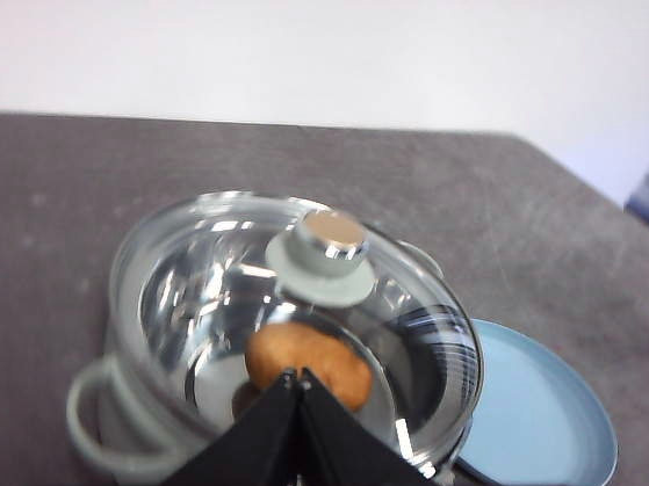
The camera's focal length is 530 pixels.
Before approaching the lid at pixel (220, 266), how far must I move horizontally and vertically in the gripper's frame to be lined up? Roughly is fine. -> left by 6 cm, down by 6 cm
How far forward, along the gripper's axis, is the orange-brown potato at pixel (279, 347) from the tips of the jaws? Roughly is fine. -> about 21 cm
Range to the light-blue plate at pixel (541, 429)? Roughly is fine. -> about 50 cm
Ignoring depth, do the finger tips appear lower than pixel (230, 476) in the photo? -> no
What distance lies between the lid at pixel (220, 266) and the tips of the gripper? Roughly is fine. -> about 29 cm
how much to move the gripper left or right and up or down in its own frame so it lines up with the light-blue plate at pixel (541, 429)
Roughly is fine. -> right by 23 cm, down by 24 cm
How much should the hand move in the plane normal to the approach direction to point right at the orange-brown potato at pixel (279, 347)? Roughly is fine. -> left by 1 cm, down by 10 cm
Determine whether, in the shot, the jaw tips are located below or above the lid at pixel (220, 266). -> below
